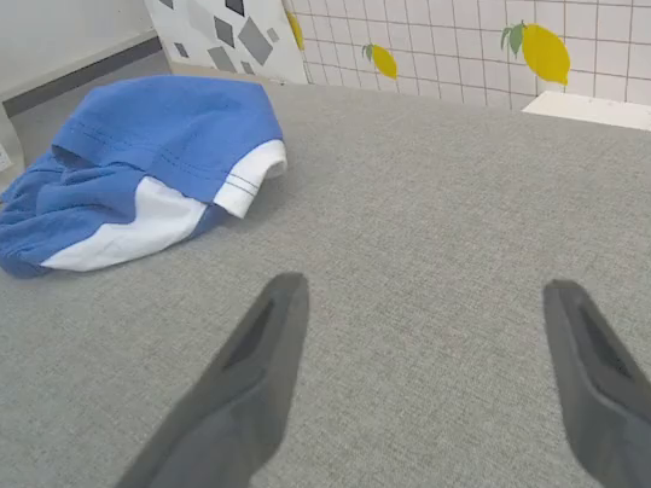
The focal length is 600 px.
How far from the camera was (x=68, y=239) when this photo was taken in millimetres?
350

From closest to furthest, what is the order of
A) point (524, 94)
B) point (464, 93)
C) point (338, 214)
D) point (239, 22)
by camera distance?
point (338, 214), point (524, 94), point (464, 93), point (239, 22)

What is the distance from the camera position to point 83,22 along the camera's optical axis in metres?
1.930

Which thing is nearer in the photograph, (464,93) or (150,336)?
(150,336)

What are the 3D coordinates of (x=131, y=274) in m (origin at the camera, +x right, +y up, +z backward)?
(-0.104, -0.017, -0.340)

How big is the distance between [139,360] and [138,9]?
77.83 inches

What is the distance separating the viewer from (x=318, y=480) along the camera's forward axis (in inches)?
8.01

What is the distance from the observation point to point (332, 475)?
203 millimetres

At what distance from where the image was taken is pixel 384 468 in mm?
200

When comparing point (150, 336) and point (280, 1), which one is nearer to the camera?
point (150, 336)

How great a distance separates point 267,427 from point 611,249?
8.79 inches

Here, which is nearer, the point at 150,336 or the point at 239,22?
the point at 150,336

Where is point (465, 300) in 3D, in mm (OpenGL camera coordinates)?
(61, -24, -254)

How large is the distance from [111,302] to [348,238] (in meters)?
0.125

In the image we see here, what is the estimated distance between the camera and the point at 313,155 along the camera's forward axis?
411mm

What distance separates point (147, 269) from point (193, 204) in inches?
1.70

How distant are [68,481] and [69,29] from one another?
1956 millimetres

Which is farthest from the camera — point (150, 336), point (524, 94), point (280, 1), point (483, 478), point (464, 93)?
point (280, 1)

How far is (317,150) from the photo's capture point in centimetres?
41.7

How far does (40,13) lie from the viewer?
184.5 cm

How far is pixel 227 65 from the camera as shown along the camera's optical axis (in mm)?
1511

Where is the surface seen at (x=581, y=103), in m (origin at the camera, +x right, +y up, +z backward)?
(0.388, 0.214, -0.863)

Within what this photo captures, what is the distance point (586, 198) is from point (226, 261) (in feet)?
0.630
